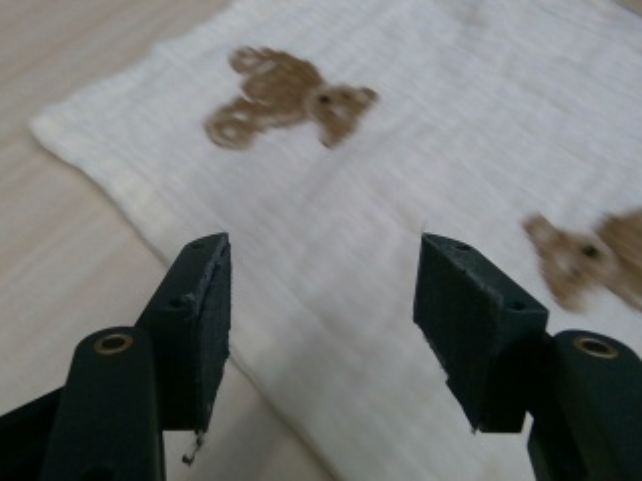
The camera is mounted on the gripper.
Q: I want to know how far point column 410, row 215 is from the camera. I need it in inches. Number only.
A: 7.0
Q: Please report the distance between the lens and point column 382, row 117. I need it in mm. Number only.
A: 200
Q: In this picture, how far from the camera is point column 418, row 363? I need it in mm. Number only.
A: 149
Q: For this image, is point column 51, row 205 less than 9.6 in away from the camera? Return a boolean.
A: true
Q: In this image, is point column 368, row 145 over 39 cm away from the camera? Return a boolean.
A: false
